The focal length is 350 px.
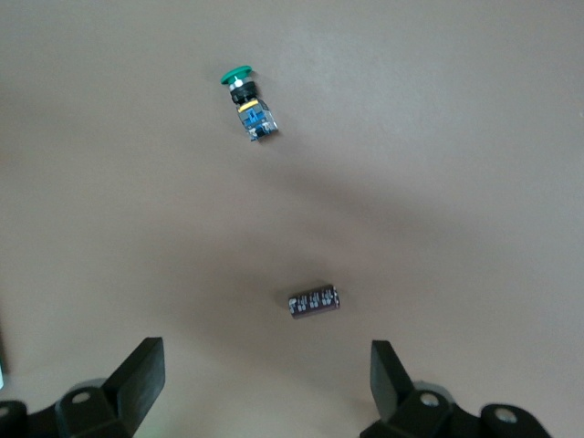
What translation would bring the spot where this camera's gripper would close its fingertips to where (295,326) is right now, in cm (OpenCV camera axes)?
(1.2, 8.7, 32.5)

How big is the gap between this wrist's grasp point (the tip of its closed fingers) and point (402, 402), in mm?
71

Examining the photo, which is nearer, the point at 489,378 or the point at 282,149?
the point at 282,149

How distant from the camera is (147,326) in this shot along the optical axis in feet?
1.72

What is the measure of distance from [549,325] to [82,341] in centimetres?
66.5

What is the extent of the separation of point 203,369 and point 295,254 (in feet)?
0.77

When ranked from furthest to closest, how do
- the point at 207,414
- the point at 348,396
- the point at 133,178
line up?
the point at 207,414 → the point at 348,396 → the point at 133,178

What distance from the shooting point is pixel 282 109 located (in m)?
0.42

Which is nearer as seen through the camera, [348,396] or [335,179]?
[335,179]

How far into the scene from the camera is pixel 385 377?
0.12 meters

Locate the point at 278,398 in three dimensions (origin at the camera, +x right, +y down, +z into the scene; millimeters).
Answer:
(-23, 265, 523)

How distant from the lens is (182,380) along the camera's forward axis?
0.54 m

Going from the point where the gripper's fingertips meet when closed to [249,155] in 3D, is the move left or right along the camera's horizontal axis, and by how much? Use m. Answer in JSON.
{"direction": "left", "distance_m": 0.045}

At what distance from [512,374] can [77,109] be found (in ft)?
2.19

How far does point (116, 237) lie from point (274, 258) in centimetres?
22.6

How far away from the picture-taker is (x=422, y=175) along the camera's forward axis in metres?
0.42

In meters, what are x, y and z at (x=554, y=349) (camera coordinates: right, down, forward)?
(0.332, 0.164, 0.447)

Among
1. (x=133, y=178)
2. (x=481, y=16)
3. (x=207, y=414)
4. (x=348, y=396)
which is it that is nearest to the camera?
(x=481, y=16)

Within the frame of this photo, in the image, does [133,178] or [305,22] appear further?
[133,178]

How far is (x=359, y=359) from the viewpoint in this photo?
48.8 centimetres

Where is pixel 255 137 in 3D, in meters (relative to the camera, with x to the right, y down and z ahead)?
(-0.045, -0.095, 0.402)

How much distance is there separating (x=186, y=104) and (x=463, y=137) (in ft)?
1.08

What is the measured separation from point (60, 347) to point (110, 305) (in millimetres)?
129

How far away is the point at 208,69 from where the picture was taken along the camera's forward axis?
1.376 feet

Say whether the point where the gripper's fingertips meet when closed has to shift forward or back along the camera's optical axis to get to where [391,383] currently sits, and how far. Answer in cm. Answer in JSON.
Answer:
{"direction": "back", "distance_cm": 4.8}

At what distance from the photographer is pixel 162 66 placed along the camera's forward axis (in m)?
0.42

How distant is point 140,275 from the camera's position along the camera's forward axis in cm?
50.4
